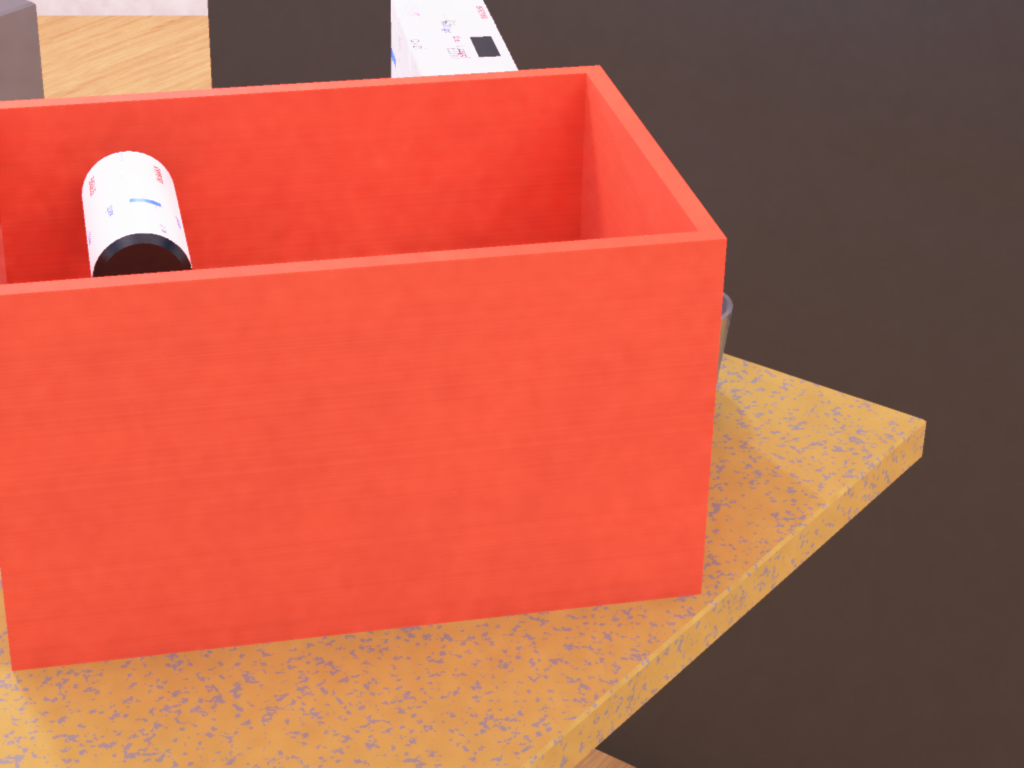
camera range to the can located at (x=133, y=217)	115.6 cm
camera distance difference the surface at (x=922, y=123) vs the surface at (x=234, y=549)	56.7 cm
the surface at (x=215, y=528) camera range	112.9 cm
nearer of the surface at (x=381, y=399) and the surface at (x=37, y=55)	The surface at (x=381, y=399)
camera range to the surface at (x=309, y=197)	132.3 cm
